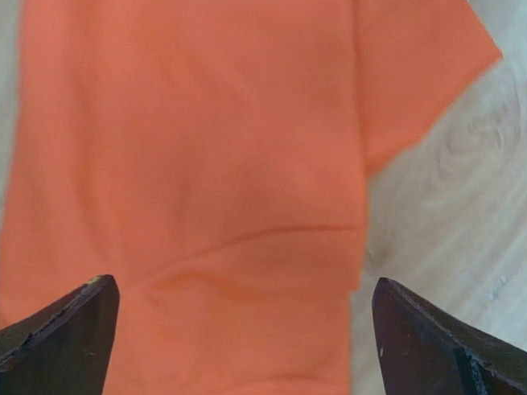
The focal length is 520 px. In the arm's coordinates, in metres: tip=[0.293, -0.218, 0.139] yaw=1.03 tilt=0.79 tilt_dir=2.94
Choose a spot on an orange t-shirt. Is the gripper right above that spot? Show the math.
Orange t-shirt: pixel (245, 60)
Spot straight below the gripper: (323, 234)
Offset right in the picture ≈ -0.041 m
Offset up in the picture ≈ 0.086 m
Picture right, in the arm's axes = (cos(yaw), sin(yaw)) = (cos(1.03), sin(1.03)) = (0.515, 0.857)
Picture up, in the arm's axes = (-sin(yaw), cos(yaw)) = (-0.857, 0.515)
Move = offset right · picture right + offset up · picture up = -0.041 · (0.515, 0.857) + 0.086 · (-0.857, 0.515) = (-0.095, 0.009) m
New position = tip + move = (0.293, -0.218) + (-0.095, 0.009) = (0.198, -0.209) m
Length of the move = √((-0.095)² + 0.009²) = 0.095 m
Lined up (within 0.02 m)? 0.095 ≥ 0.02, so no
